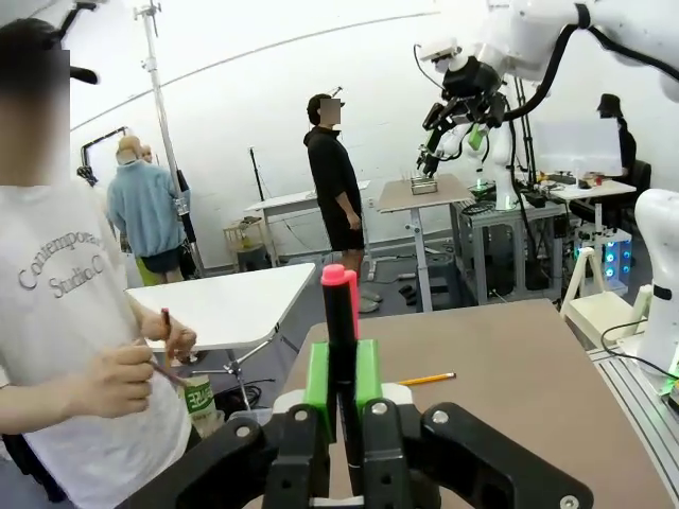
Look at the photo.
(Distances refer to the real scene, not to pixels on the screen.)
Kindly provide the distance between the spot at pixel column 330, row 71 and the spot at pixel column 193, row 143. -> Around 1.85 metres.
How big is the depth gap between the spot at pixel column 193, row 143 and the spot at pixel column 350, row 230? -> Around 1.67 metres.
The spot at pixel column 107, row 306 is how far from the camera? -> Around 0.53 metres.
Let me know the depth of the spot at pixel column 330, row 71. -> Around 3.82 metres.
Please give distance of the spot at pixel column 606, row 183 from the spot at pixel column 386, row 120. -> Around 2.41 metres.
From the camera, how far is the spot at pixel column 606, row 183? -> Around 2.14 metres.
